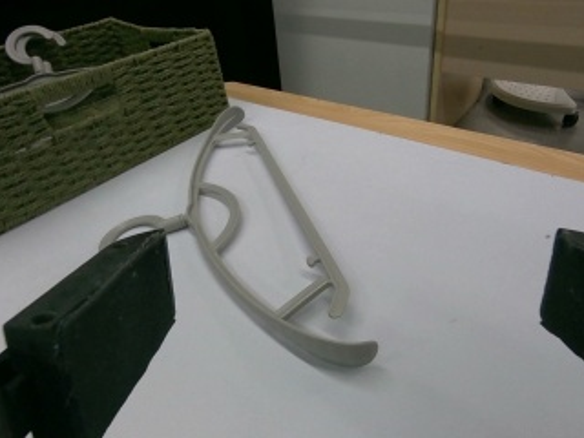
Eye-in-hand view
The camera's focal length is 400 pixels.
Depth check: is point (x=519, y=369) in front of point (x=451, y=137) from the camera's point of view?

yes

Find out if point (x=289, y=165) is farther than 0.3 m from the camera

yes

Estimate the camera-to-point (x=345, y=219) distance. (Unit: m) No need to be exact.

0.36 m

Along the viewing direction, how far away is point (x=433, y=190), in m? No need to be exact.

0.38 m

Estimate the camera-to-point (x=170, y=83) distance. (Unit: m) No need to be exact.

0.50 m

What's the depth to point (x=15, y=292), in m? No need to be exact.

0.35 m

